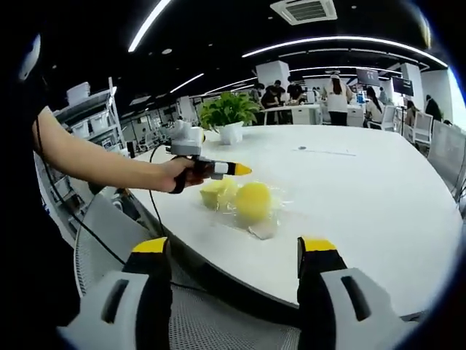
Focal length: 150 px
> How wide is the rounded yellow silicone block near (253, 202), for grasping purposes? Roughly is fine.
about 7 centimeters
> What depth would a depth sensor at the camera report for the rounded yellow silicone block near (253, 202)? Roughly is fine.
about 31 centimeters
